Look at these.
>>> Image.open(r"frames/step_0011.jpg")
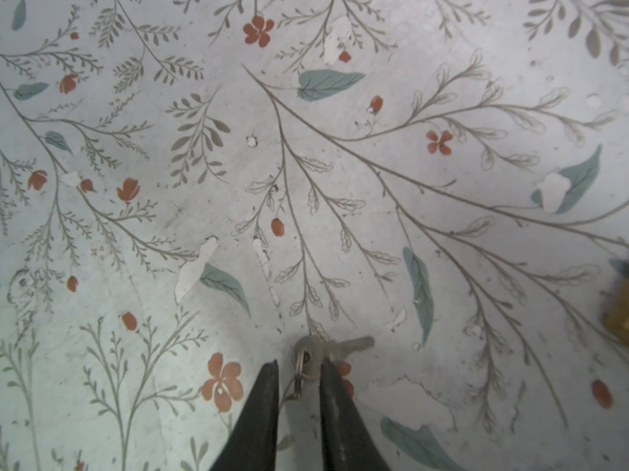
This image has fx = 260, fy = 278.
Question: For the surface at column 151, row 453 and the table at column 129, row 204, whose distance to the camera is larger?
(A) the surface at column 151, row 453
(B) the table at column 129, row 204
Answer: B

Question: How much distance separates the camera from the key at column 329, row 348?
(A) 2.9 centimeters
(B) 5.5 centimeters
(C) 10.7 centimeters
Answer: C

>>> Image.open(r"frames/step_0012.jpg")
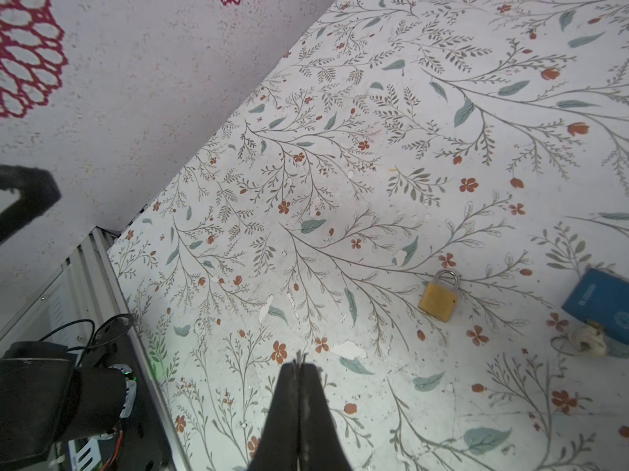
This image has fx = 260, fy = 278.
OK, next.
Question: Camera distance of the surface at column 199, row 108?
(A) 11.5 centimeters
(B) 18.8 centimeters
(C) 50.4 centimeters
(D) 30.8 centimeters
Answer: C

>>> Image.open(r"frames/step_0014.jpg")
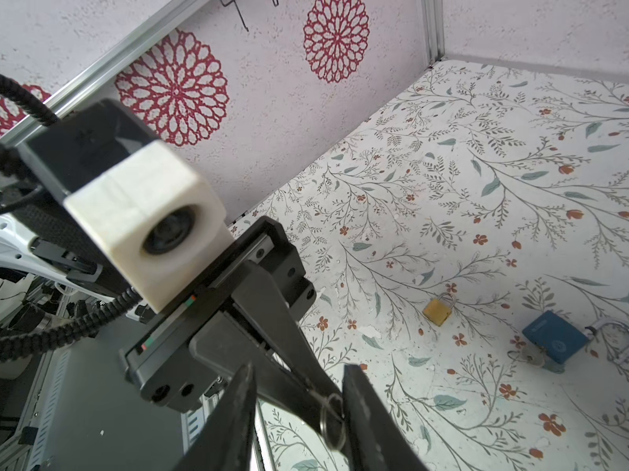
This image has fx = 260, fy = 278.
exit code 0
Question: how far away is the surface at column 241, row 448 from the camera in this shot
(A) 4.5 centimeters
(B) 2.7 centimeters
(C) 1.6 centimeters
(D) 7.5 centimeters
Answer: D

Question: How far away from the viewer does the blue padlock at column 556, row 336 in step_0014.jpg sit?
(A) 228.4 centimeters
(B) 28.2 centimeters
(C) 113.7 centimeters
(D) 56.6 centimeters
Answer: B

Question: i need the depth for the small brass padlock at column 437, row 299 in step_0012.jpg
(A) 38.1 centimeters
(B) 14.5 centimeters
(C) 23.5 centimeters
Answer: C

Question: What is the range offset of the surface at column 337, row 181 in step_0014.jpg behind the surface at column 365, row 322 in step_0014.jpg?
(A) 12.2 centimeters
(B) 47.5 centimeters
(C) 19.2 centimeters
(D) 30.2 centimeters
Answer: C

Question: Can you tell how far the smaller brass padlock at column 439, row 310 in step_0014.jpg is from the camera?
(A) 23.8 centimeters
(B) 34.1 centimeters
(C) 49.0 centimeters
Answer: B

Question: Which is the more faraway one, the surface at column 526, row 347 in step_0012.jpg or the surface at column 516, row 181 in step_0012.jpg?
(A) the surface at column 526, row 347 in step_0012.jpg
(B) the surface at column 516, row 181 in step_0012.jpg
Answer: B

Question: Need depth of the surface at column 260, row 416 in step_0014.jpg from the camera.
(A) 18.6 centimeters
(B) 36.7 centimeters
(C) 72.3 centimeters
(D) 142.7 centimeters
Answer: B

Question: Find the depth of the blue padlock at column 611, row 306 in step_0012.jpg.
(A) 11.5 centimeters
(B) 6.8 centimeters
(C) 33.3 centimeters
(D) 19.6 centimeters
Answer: D

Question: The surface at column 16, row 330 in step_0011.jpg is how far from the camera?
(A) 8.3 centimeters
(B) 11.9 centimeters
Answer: B

